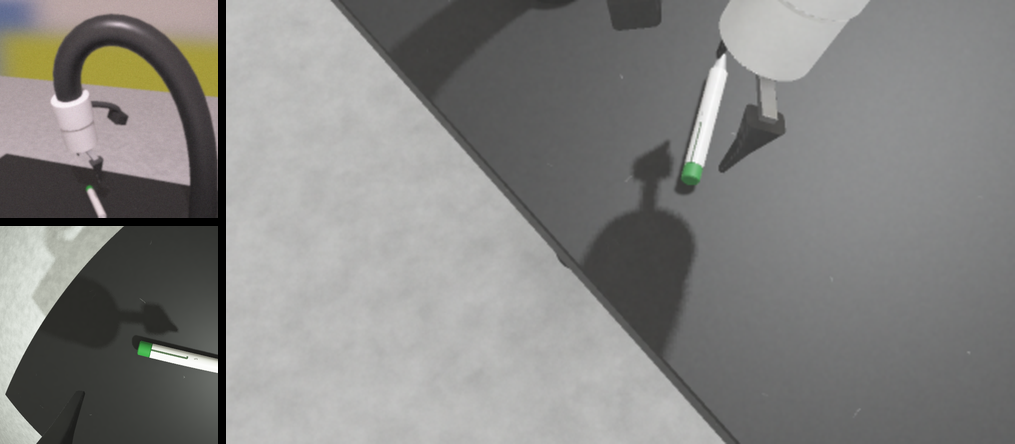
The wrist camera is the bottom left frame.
Camera distance of the marker at x=189, y=359?
Answer: 15.2cm
Please tell me whether the spot at pixel x=94, y=318 or the spot at pixel x=131, y=260 is farther from the camera.
Answer: the spot at pixel x=94, y=318
How far does the spot at pixel x=35, y=376 lie from the point of view of this shot?
Answer: 25.4cm
